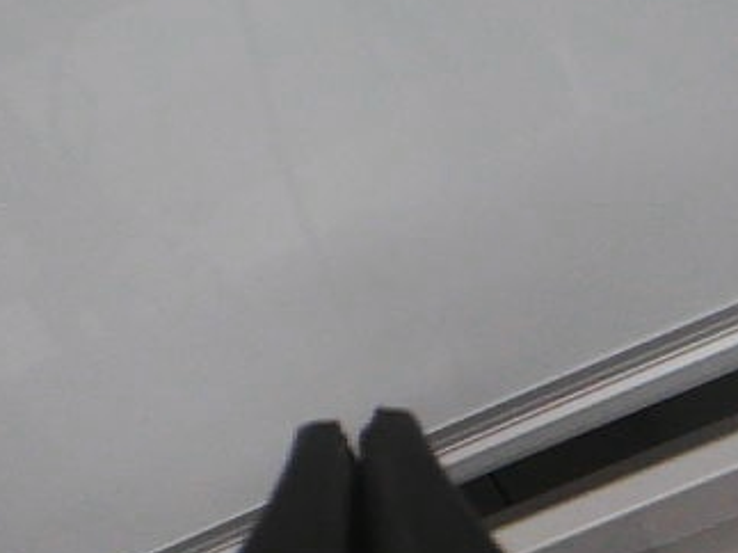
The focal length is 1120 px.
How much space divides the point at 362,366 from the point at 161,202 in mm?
75

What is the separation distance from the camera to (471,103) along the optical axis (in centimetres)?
27.7

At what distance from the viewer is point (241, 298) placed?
0.301 metres

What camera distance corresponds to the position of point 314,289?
301 millimetres

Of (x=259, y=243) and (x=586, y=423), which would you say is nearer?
(x=259, y=243)

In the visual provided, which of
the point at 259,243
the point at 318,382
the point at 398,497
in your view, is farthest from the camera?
the point at 318,382

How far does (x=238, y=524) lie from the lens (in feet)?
1.133

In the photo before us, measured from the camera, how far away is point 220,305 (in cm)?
30.2

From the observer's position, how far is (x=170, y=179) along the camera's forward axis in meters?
0.281

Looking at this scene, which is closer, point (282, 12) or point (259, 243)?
point (282, 12)

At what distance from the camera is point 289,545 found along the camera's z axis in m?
0.088

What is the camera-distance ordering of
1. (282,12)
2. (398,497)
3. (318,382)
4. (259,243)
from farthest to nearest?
(318,382) > (259,243) > (282,12) > (398,497)

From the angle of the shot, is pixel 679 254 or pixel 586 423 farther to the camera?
pixel 586 423

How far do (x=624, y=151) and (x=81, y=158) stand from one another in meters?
0.138

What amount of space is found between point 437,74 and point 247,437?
0.401 feet

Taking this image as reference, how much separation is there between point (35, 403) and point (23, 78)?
0.097 m

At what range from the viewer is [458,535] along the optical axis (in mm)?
89

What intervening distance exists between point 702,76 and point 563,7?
4.1cm

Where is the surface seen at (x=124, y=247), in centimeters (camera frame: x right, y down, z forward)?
(-6.3, -0.7, 29.0)

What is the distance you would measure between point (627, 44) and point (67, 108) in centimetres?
13.7

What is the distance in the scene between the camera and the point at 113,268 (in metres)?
0.293

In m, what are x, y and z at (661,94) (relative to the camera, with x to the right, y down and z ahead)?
(0.073, -0.046, 0.279)

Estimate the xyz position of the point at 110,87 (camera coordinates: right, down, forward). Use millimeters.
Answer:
(-62, -45, 267)
